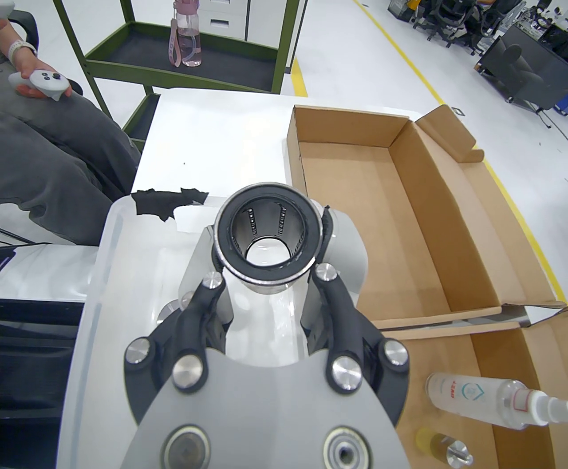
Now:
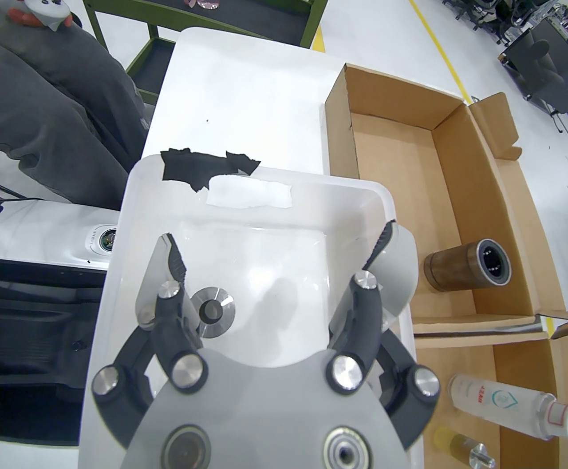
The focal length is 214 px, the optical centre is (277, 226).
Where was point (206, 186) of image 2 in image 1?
[171, 216]
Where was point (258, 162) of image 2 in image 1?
[207, 193]
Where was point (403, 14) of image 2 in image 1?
[375, 44]
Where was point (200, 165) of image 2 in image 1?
[162, 200]
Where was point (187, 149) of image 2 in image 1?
[151, 189]
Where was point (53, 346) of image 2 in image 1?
[59, 381]
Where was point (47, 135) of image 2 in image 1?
[53, 188]
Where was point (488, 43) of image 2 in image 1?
[463, 56]
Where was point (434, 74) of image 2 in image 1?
[411, 93]
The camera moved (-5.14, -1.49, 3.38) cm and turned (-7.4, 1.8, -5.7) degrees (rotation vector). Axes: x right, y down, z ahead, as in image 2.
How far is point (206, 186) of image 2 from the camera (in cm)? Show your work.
Match in image 1: (171, 216)
Lens distortion: small
Corrected for the turn = (171, 216) rotated by (7.4, -1.8, 5.7) degrees = (163, 176)
Shift in x = 163 - 206 = -43 px
Pixels from centre = 163 - 277 = -114 px
Depth = (focal length × move right - pixels from centre × move ahead) / shift = (214 × (-5.14) - (-114) × 3.38) / (-43) = (-1099.96 - (-385.32)) / (-43) = -714.64 / (-43) = 16.6 cm
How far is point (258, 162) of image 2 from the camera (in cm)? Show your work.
Match in image 1: (207, 193)
Lens distortion: small
Corrected for the turn = (207, 193) rotated by (7.4, -1.8, 5.7) degrees = (202, 156)
Shift in x = 202 - 258 = -56 px
Pixels from centre = 202 - 277 = -75 px
Depth = (focal length × move right - pixels from centre × move ahead) / shift = (214 × (-5.14) - (-75) × 3.38) / (-56) = (-1099.96 - (-253.5)) / (-56) = -846.46 / (-56) = 15.1 cm
